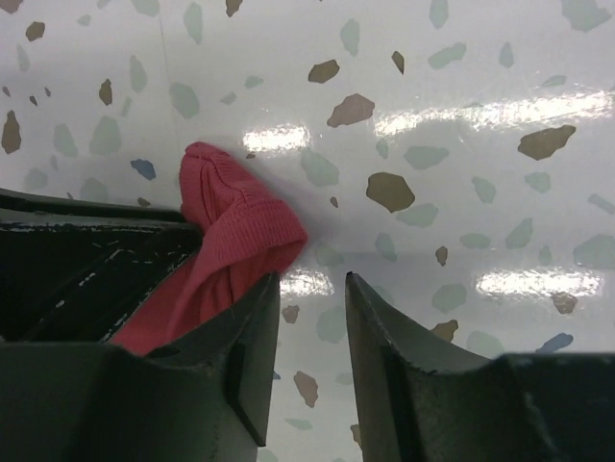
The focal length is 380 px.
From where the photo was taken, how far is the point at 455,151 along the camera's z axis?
0.505ft

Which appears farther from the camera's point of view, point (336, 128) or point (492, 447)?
point (336, 128)

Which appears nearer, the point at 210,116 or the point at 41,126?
the point at 210,116

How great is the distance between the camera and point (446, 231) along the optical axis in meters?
0.162

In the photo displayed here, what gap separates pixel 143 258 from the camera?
16.0 centimetres

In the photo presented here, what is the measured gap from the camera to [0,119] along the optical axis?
0.216 meters

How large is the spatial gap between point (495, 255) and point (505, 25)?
89 mm

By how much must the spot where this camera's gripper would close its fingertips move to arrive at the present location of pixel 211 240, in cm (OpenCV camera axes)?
(-4.0, -1.7, 0.3)

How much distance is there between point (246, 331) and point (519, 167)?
12.5 cm

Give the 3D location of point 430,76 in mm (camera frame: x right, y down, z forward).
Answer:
(46, -64, 150)

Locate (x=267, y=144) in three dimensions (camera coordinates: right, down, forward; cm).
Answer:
(-2.2, -4.3, 17.5)

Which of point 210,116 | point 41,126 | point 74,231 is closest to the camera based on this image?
point 74,231

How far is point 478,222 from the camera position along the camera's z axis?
6.20 inches

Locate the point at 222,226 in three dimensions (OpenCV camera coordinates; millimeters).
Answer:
(-37, -4, 150)

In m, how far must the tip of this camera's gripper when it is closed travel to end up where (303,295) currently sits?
0.039

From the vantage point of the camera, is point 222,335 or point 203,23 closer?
point 222,335

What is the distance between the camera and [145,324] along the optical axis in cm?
19.6

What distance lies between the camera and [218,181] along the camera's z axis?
16.0 cm

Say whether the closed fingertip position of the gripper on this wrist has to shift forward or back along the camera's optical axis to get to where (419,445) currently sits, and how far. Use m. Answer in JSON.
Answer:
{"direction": "back", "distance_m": 0.091}

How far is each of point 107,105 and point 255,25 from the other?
0.090 m

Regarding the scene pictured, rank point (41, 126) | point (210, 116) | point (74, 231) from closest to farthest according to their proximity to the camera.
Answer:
point (74, 231) < point (210, 116) < point (41, 126)

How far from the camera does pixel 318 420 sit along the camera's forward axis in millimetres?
200

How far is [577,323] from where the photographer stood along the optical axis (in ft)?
0.509

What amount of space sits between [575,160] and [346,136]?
0.294ft

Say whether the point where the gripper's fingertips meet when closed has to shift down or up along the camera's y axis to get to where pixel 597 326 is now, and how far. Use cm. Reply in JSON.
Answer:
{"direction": "down", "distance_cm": 1.9}

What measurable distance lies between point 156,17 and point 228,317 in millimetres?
156

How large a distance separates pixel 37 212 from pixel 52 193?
0.098 m
